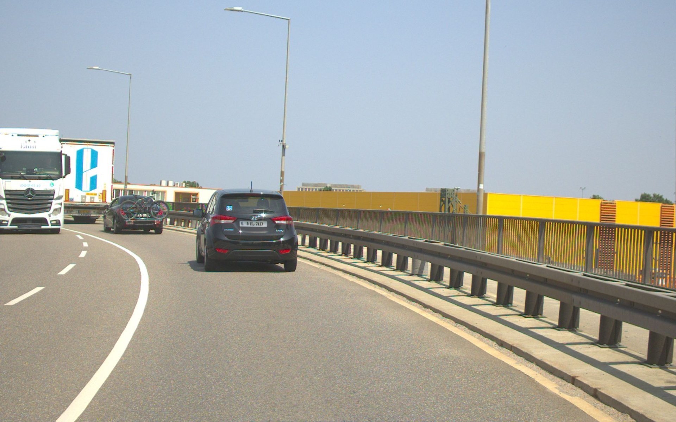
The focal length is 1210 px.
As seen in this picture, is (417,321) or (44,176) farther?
(44,176)

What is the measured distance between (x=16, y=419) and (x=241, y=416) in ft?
4.79

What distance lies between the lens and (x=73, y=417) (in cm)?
790

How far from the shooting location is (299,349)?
11.5 m

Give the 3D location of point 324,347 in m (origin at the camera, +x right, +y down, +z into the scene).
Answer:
(-0.11, 1.36, 11.69)

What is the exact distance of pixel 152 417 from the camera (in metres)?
8.04

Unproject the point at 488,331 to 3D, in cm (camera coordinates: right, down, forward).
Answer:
(165, 133, 1297)

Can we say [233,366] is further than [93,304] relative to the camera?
No

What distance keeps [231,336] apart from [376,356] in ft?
6.57

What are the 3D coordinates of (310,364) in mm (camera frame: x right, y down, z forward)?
(-223, 1369, 10495)

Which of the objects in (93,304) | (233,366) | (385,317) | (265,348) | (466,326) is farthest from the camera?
(93,304)

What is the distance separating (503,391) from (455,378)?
0.72m

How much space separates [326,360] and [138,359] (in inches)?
65.4

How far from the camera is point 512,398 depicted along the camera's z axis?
29.2ft

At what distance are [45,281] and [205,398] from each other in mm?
10924

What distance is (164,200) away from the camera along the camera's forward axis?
141 ft

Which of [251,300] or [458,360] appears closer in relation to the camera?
[458,360]

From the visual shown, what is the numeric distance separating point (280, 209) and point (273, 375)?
12.6 m

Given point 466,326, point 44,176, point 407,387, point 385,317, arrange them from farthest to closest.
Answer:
point 44,176
point 385,317
point 466,326
point 407,387

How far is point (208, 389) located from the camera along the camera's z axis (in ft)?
30.2

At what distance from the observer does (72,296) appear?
660 inches

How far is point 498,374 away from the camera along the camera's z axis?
10.1 m

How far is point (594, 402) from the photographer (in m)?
8.80
